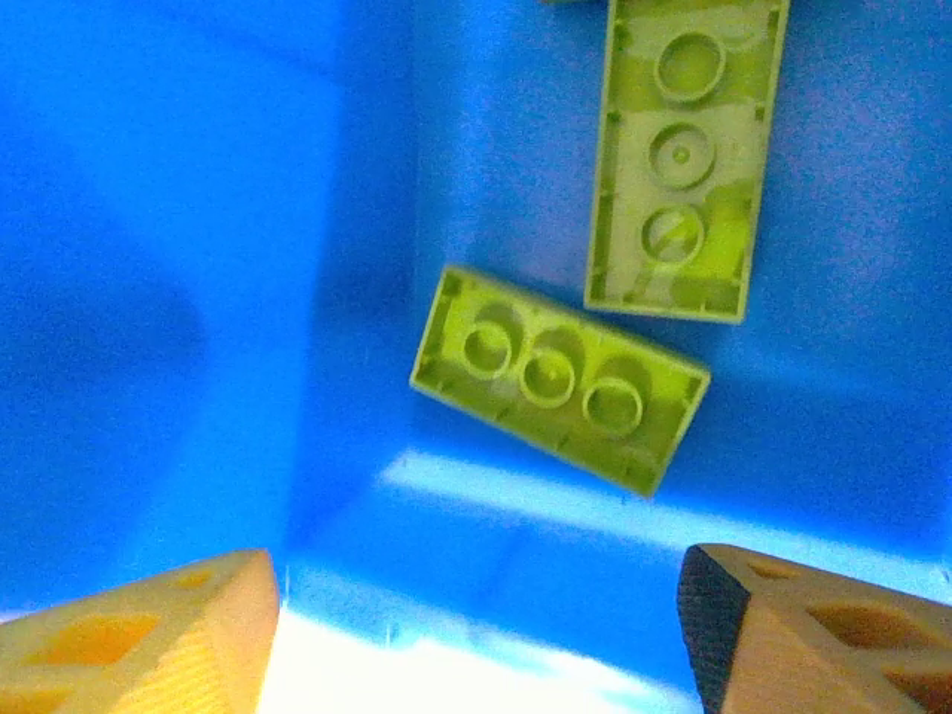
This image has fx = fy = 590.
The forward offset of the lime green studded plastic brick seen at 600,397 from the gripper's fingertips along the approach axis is 5 centimeters.
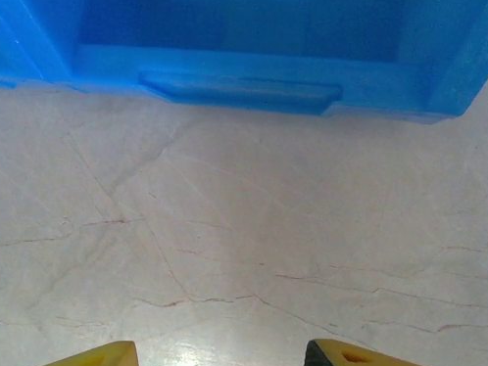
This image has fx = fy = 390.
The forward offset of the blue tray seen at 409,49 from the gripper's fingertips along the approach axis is 11 centimeters.
